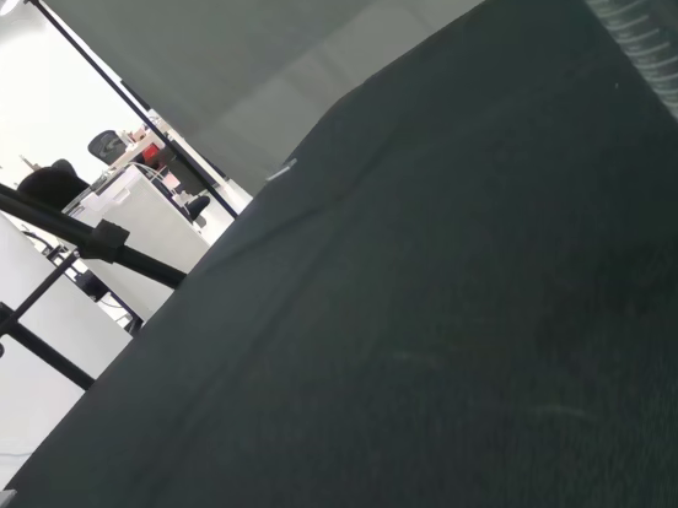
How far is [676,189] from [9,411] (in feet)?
6.834

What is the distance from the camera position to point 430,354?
0.935 feet

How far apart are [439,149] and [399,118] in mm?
146

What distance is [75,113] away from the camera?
22.755 feet

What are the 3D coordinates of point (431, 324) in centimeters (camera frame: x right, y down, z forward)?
(3.7, 2.9, 30.3)

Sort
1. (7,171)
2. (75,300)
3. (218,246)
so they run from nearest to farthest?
1. (218,246)
2. (75,300)
3. (7,171)

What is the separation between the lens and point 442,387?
0.261 meters

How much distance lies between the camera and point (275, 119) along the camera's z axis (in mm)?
2139

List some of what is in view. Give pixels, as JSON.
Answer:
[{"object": "graduated cylinder", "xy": [655, 57]}]

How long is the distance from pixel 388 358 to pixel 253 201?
1.603ft

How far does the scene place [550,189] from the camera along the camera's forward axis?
12.87 inches

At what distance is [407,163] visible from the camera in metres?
0.502

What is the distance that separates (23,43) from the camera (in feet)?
22.359

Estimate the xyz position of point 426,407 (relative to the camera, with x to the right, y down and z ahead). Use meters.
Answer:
(0.030, 0.053, 0.258)

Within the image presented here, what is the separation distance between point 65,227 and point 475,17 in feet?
1.461

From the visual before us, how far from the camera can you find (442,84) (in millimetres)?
610

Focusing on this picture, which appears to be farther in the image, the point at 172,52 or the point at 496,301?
the point at 172,52

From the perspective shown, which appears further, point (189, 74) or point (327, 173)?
point (189, 74)
